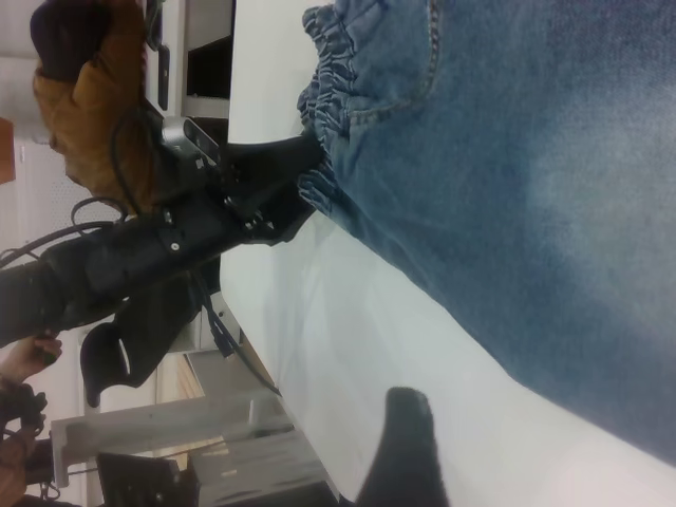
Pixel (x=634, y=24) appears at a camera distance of 0.25 m.
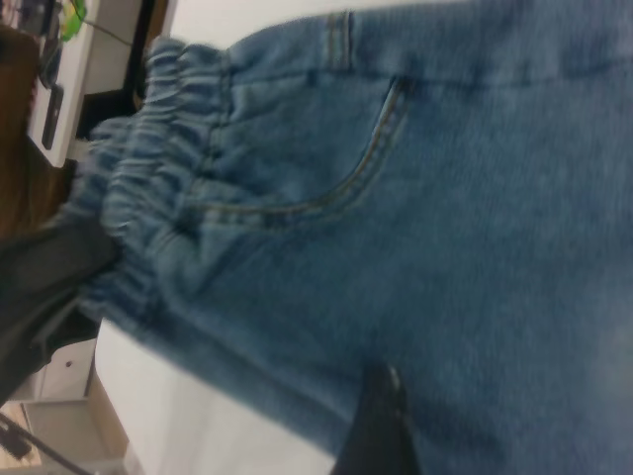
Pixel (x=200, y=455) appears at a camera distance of 0.47 m.
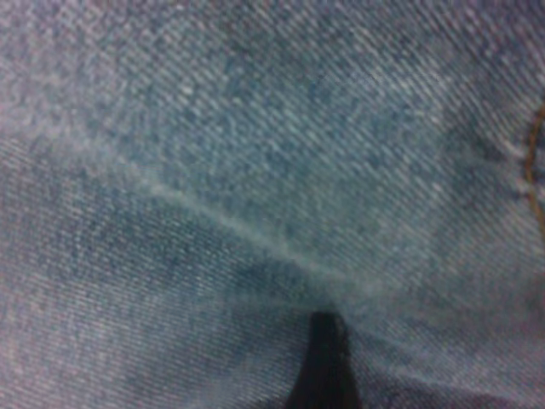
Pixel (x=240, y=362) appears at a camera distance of 0.12 m.
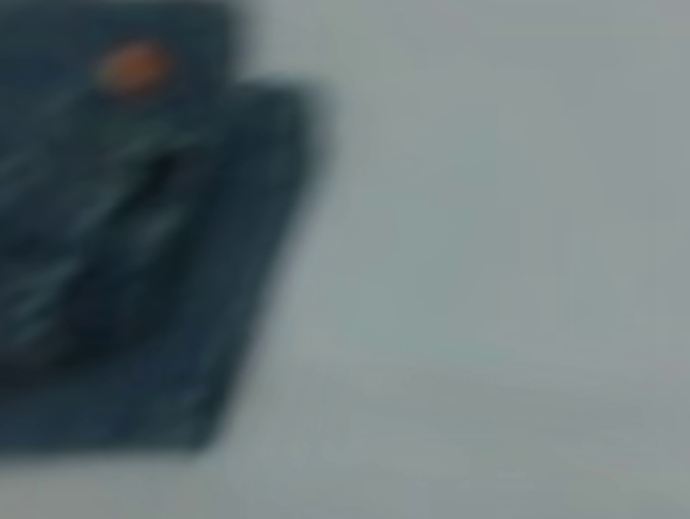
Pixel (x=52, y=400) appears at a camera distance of 0.46 m.
